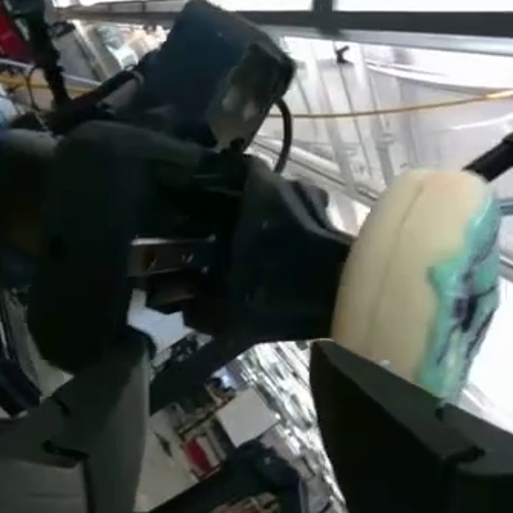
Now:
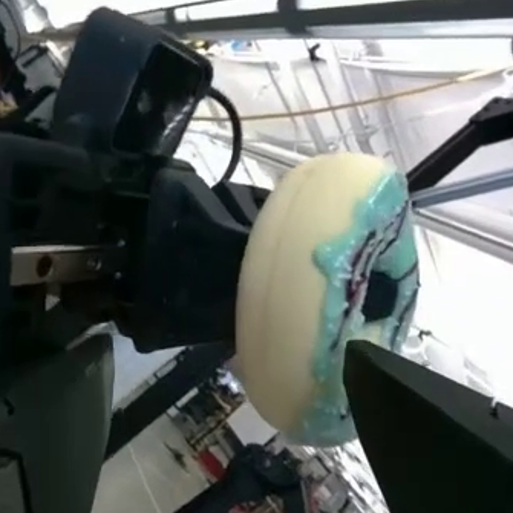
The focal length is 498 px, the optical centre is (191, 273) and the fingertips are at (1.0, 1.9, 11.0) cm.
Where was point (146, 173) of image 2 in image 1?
[233, 170]
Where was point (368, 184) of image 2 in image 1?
[476, 204]
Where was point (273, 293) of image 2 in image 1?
[382, 305]
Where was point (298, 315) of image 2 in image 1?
[407, 329]
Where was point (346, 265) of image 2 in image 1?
[458, 284]
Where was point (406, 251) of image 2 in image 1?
[490, 271]
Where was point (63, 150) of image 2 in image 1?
[179, 146]
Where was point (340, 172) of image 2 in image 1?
[453, 190]
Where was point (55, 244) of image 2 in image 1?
[157, 236]
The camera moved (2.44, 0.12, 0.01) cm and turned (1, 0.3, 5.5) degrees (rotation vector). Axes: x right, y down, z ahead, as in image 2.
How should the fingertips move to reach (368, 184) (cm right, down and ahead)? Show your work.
In image 1: (476, 204)
Lens distortion: small
Without the rotation = (476, 204) rotated by (-1, -0.3, -5.5) degrees = (464, 186)
Shift in x = 464 − 368 = 96 px
Pixels from centre = 464 − 191 = 273 px
Depth = (focal length × move right − pixels from centre × move ahead) ÷ shift = (498 × 2.44 − 273 × 0.01) ÷ 96 = (1215.12 − 2.73) ÷ 96 = 1212.39 ÷ 96 = 12.6 cm
Right of the camera = (x − centre x) × depth ÷ focal length = (368 − 191) × 12.6 ÷ 498 = 4.5 cm
Down from the camera = (y − centre y) × depth ÷ focal length = (184 − 273) × 12.6 ÷ 498 = -2.3 cm
Offset = (right, down, depth) − fingertips = (4.5, -2.3, 12.6) − (1.0, 1.9, 11.0) = (3.5, -4.2, 1.6) cm
Between the fingers? no
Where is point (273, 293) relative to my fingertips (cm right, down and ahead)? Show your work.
In image 1: (382, 305)
Lens distortion: small
Without the rotation = (382, 305) rotated by (-1, -0.3, -5.5) degrees = (382, 295)
Shift in x = 382 − 273 = 109 px
Pixels from centre = 382 − 191 = 191 px
Depth = (focal length × move right − pixels from centre × move ahead) ÷ shift = (498 × 2.44 − 191 × 0.01) ÷ 109 = (1215.12 − 1.91) ÷ 109 = 1213.21 ÷ 109 = 11.1 cm
Right of the camera = (x − centre x) × depth ÷ focal length = (273 − 191) × 11.1 ÷ 498 = 1.8 cm
Down from the camera = (y − centre y) × depth ÷ focal length = (293 − 273) × 11.1 ÷ 498 = 0.4 cm
Offset = (right, down, depth) − fingertips = (1.8, 0.4, 11.1) − (1.0, 1.9, 11.0) = (0.8, -1.5, 0.1) cm
Between the fingers? maybe
